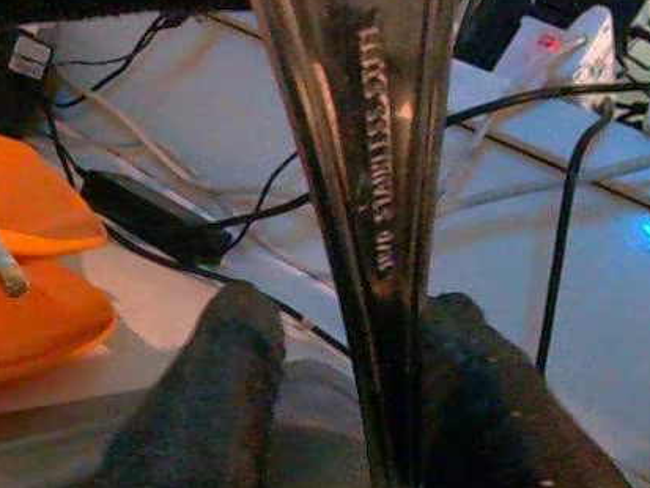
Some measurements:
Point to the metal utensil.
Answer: (378, 203)
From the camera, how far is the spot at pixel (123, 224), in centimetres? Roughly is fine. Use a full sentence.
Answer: The camera's distance to the spot at pixel (123, 224) comes out to 55 centimeters.
